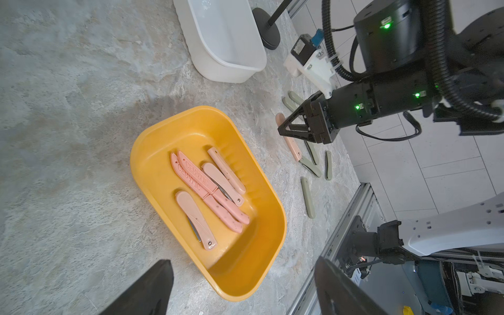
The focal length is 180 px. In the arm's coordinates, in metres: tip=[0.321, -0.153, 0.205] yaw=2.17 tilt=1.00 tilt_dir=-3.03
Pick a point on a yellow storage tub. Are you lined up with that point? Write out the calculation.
Yellow storage tub: at (235, 266)
Where the gripper would land, going straight down: (164, 246)
Error right in the image ~ 0.109 m
Error up in the image ~ -0.031 m
Image right, in the arm's axes = (cos(yaw), sin(yaw)) = (cos(2.17), sin(2.17)) = (-0.564, 0.826)
Image up, in the arm's axes = (-sin(yaw), cos(yaw)) = (-0.826, -0.564)
Move = error right * image right + error up * image up = 0.109 * (-0.564, 0.826) + (-0.031) * (-0.826, -0.564) = (-0.036, 0.108) m
New position = tip + move = (0.321, -0.153) + (-0.036, 0.108) = (0.285, -0.045) m
Distance to move = sqrt((-0.036)**2 + 0.108**2) = 0.114 m
Lined up (within 0.02 m)? 0.114 >= 0.02, so no
